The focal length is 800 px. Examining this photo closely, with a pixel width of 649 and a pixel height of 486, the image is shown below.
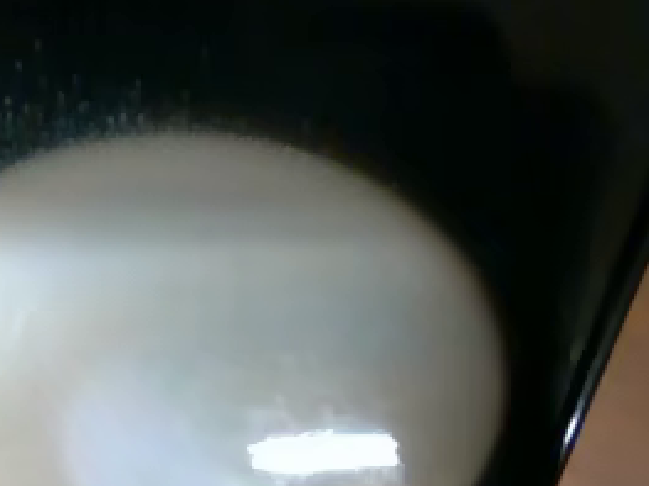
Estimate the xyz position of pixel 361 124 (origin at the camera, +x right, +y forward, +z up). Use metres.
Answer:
(0.002, 0.061, 0.008)

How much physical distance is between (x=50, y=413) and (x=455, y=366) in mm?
35

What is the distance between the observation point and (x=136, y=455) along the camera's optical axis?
0.070m

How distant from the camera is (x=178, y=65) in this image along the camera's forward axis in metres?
0.057

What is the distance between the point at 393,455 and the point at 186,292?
0.025 m

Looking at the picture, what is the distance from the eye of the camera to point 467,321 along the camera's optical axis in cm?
6.9

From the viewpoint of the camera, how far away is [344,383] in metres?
0.070

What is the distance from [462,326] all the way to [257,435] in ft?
0.066

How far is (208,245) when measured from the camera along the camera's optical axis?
0.205 feet

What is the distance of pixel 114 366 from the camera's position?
6.6cm

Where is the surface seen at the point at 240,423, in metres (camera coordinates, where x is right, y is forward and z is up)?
(-0.007, 0.070, -0.016)

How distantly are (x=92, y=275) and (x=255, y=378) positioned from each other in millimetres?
17

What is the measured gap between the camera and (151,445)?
7.0 centimetres

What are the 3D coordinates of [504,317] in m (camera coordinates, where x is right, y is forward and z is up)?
(0.014, 0.069, -0.006)

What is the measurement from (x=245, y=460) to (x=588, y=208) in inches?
1.40

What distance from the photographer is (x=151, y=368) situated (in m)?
0.066

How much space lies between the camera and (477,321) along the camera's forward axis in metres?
0.069

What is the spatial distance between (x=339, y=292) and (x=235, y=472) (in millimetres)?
20
